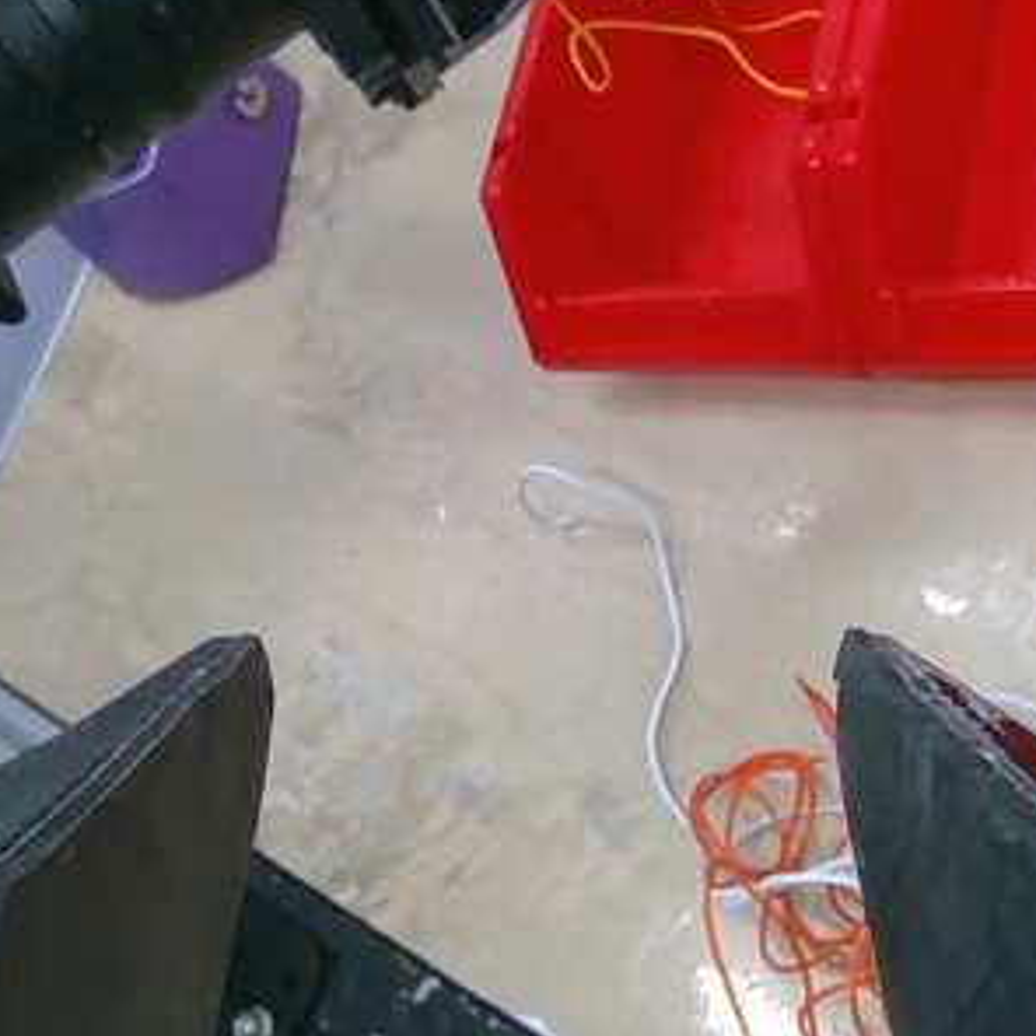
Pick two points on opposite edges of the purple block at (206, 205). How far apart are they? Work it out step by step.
Actual size ≈ 10.8 cm
Opposite edges: (109, 279), (296, 138)
Size in the image = sqrt((296 - 109)^2 + (279 - 138)^2) = 234 px
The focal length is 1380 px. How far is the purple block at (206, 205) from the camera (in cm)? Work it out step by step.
Distance from the camera = focal length * actual size / size in the image = 1380 * 10.8 / 234 = 63.7 cm
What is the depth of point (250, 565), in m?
0.566
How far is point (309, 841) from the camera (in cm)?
50.3
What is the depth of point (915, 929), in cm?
11.6
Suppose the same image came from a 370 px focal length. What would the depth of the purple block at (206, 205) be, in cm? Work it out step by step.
Distance from the camera = focal length * actual size / size in the image = 370 * 10.8 / 234 = 17.1 cm
